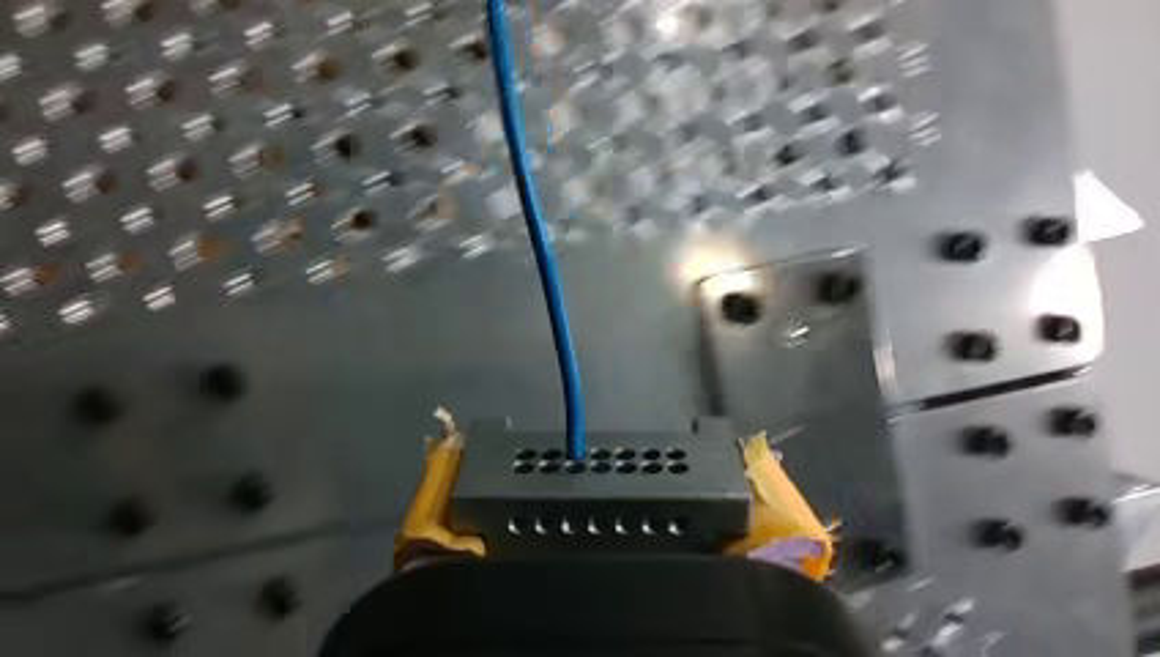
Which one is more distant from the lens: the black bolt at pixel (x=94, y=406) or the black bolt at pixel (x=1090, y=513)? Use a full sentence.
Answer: Comparing how far the black bolt at pixel (x=94, y=406) and the black bolt at pixel (x=1090, y=513) are from the camera, the farther is the black bolt at pixel (x=1090, y=513).
